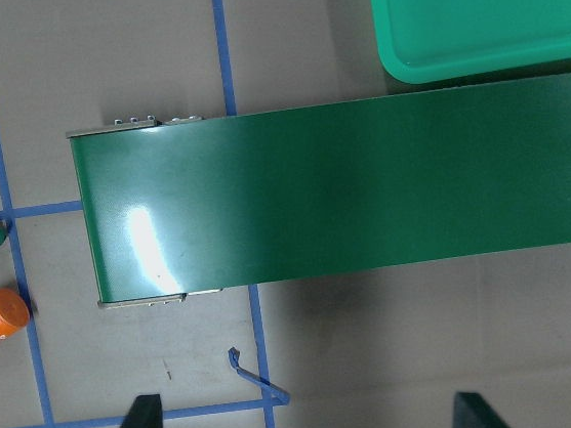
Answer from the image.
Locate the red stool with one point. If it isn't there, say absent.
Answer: absent
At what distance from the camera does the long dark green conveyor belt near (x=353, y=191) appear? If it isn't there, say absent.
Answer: Close to 0.42 meters.
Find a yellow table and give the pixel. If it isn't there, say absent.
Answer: absent
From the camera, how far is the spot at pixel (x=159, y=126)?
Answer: Roughly 0.41 meters from the viewpoint.
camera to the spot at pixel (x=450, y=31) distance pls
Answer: That's 0.47 meters.
